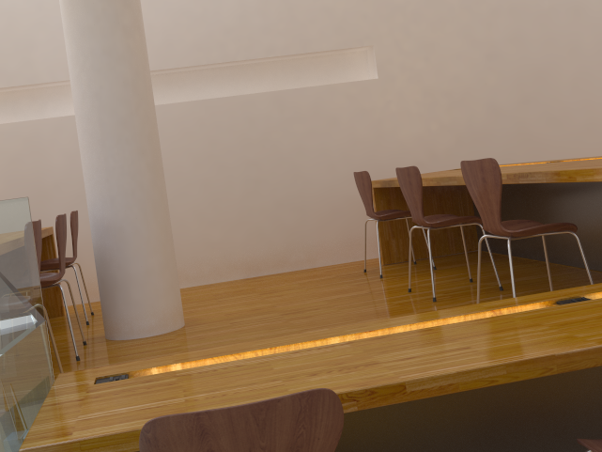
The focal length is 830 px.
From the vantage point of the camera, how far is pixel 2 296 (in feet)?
8.17

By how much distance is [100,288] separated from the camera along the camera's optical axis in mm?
4420

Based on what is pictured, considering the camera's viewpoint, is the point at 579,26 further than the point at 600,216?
Yes

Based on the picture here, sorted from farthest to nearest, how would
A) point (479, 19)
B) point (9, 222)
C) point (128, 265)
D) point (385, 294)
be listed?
1. point (479, 19)
2. point (385, 294)
3. point (128, 265)
4. point (9, 222)

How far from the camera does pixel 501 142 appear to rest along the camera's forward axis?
6.65 m

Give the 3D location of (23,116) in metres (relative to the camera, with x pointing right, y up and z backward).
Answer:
(-2.09, 0.82, -6.20)

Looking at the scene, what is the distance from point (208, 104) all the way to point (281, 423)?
4.85 meters

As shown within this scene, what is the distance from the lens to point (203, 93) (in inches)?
253

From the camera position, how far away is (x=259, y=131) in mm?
6303

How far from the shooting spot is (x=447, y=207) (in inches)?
238

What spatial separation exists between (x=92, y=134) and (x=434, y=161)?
311cm

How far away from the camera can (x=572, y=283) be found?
167 inches

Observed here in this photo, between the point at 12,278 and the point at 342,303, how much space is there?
2342 millimetres

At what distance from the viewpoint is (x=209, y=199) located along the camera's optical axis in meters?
6.25

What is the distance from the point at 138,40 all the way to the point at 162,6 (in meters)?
1.91

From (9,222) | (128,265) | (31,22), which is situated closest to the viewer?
(9,222)

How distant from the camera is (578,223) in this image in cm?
461

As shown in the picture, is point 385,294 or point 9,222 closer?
point 9,222

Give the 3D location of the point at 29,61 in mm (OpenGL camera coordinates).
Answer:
(-1983, 1200, -5981)

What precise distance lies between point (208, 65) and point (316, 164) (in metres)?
1.12

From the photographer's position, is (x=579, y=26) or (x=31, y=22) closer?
(x=31, y=22)

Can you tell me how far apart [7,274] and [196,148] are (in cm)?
380

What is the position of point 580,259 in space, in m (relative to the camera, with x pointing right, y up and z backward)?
(1.55, -0.18, -4.66)
